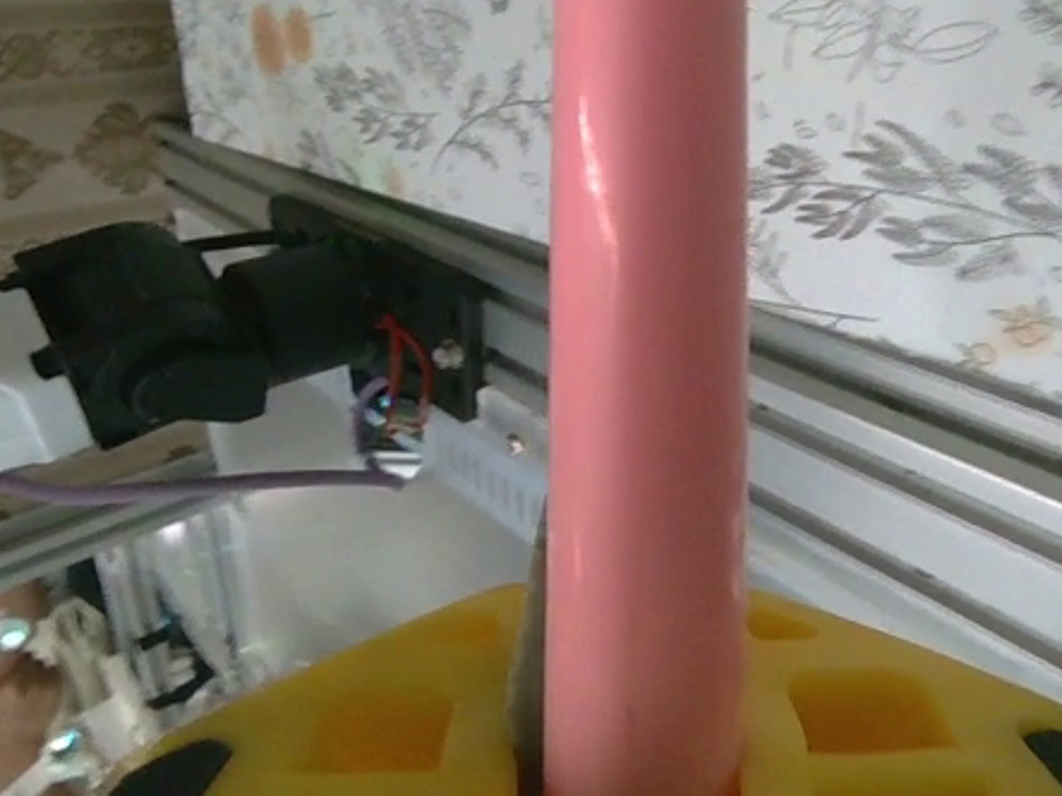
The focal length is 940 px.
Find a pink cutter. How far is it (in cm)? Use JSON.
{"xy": [646, 252], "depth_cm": 6.2}
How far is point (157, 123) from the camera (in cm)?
69.3
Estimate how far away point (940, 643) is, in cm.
26.8
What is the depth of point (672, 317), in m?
0.06
